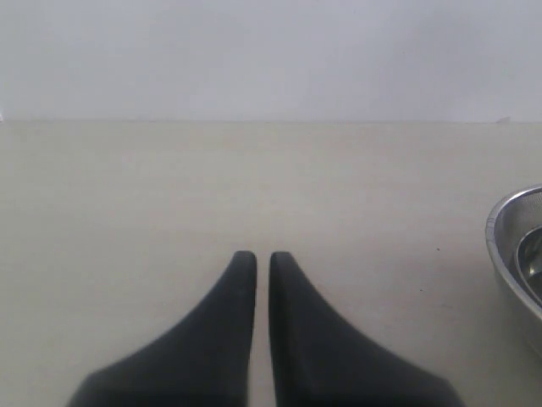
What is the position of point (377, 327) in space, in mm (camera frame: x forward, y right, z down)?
(333, 86, 113)

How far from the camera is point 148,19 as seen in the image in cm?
60.2

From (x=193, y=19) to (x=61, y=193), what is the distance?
11.80 inches

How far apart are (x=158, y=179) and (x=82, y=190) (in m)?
0.090

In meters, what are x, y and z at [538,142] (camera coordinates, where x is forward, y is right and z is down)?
(0.613, 0.391, -0.062)

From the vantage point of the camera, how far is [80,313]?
34.9 centimetres

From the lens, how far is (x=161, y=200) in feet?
1.611

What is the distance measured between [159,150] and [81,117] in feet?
0.605

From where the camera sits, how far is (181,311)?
34.9 cm

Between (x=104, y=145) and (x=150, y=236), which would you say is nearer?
(x=150, y=236)

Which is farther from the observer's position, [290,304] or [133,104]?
[133,104]

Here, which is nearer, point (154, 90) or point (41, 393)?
point (41, 393)

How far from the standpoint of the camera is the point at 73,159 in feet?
1.901

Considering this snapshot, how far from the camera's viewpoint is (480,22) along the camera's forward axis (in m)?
0.592

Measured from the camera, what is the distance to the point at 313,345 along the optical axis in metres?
0.068

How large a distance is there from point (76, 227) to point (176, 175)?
0.456ft

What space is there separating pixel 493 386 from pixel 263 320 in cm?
16.9

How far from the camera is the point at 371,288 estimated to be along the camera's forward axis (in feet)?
1.210

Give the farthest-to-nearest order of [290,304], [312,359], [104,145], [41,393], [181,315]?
[104,145] → [181,315] → [41,393] → [290,304] → [312,359]

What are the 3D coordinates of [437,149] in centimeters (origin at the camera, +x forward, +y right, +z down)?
(59.8, 24.0, -5.0)

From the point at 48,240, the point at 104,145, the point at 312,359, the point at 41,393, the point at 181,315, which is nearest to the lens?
the point at 312,359

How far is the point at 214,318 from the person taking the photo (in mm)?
78

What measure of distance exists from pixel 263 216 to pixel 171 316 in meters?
0.157
